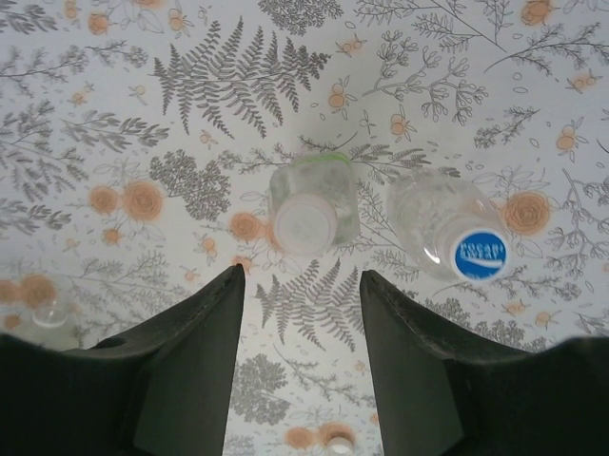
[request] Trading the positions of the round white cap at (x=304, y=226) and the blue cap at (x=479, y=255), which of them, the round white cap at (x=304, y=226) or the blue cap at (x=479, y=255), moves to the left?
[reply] the blue cap
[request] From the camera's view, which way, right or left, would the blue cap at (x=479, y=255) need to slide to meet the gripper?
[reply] left
